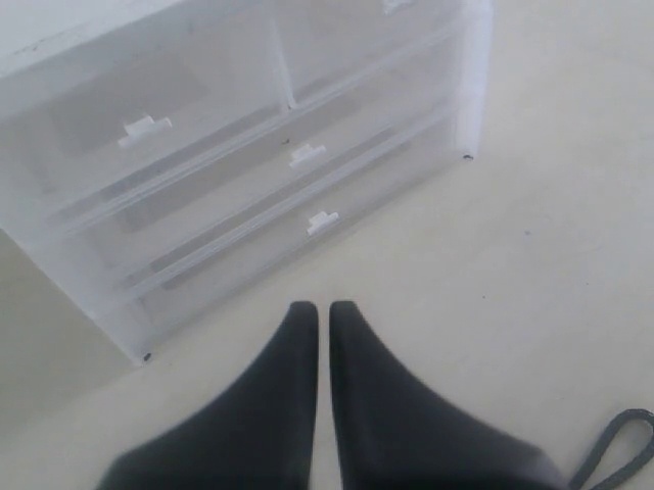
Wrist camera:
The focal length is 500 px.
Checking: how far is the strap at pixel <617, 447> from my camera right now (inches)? 11.1 inches
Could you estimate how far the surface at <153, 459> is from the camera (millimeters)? 55 millimeters
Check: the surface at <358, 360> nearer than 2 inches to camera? No
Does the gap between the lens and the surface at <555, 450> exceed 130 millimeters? Yes
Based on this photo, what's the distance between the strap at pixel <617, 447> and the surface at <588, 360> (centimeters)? 5.3 centimeters
